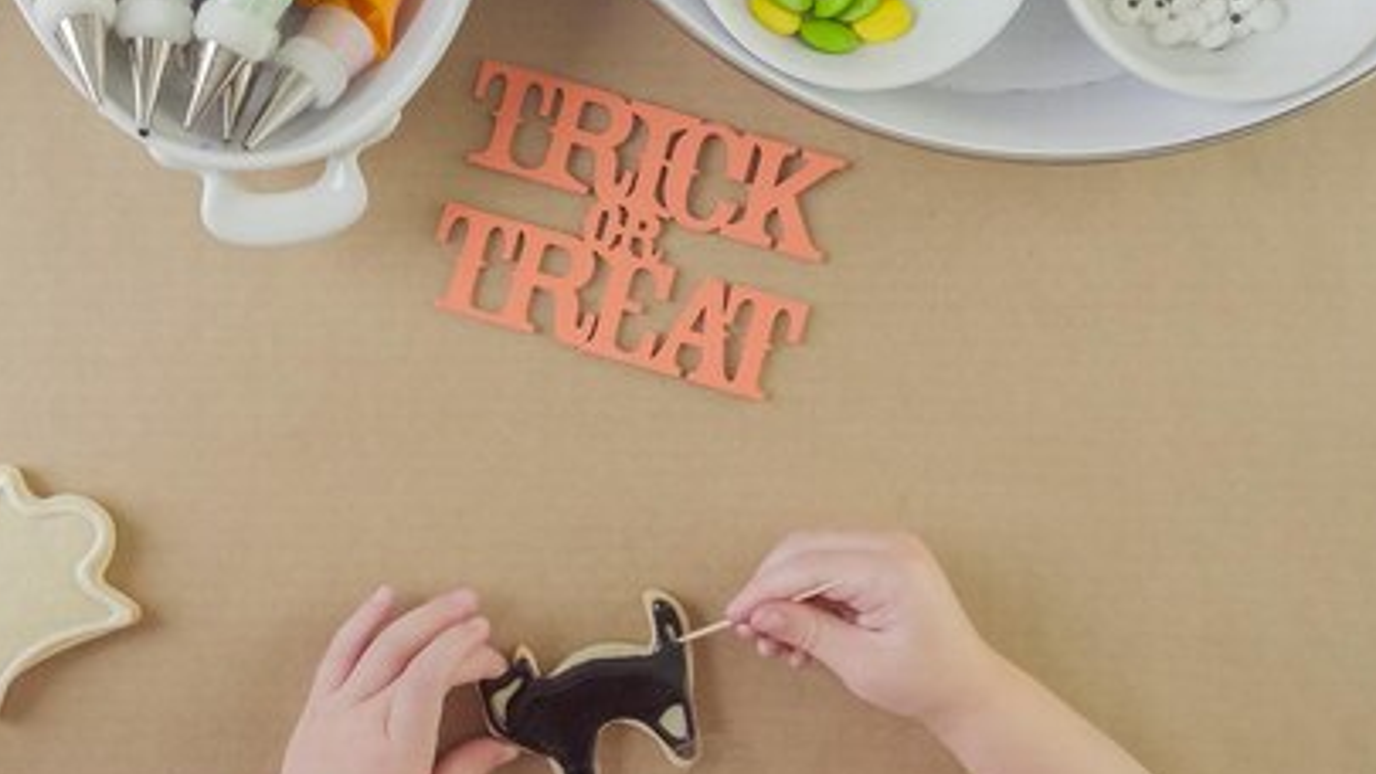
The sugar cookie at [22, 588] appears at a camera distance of 85.1 centimeters.
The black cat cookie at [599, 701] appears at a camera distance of 84.2 centimeters.
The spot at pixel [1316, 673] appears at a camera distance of 84.7 centimeters.
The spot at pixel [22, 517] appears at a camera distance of 85.1 centimeters.
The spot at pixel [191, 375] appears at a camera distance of 85.8 centimeters.
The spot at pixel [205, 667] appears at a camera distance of 85.8 centimeters.
